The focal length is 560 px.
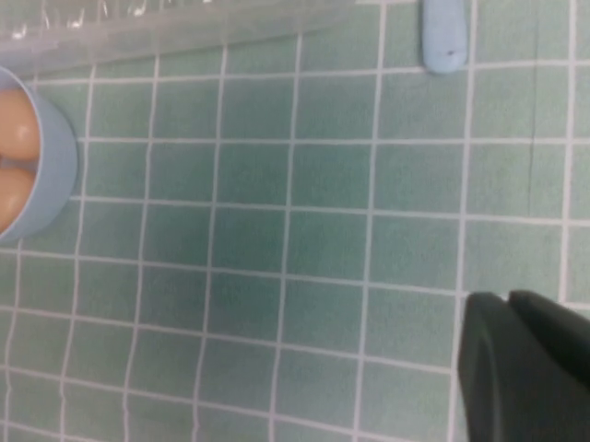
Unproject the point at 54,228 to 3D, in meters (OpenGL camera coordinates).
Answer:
(-0.157, -0.001, -0.379)

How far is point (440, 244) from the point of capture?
0.293m

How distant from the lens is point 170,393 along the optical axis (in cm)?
34.4

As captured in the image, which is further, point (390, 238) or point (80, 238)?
point (80, 238)

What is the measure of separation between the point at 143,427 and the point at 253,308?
106 mm

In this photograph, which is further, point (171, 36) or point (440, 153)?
point (171, 36)

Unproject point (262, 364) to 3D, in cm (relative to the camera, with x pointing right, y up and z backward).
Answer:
(-1.5, -8.0, -32.4)

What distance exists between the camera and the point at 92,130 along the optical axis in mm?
375

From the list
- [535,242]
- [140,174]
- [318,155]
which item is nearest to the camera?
[535,242]

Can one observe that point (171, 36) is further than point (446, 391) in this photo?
Yes

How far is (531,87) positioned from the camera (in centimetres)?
28.3

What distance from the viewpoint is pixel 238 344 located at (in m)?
0.330

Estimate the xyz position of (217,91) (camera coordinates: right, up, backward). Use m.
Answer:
(-0.044, 0.084, -0.345)

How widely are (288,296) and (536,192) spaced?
142 mm

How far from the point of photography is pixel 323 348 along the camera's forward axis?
312 mm

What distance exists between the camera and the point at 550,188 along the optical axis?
0.907 feet

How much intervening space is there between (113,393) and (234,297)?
10.5 cm

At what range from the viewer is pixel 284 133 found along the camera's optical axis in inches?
12.91

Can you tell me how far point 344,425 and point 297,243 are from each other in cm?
10.4

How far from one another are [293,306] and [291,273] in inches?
0.73

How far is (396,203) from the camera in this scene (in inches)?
11.91

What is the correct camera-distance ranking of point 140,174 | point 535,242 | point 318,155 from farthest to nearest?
point 140,174
point 318,155
point 535,242

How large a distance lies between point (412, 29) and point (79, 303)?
0.878 feet
